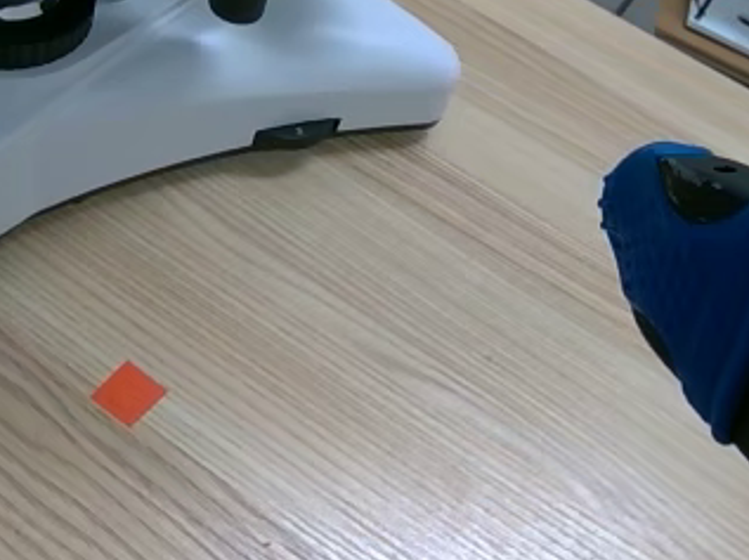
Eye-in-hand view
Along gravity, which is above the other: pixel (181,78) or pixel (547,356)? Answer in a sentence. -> Of pixel (181,78) and pixel (547,356), pixel (181,78) is higher.
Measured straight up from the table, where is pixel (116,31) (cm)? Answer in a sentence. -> Relative to the table, the height of pixel (116,31) is 7.4 centimetres.
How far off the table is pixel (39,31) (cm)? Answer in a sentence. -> Pixel (39,31) is 8.8 centimetres above the table.
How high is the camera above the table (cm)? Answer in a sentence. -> The lens's height over the table is 30.7 centimetres.
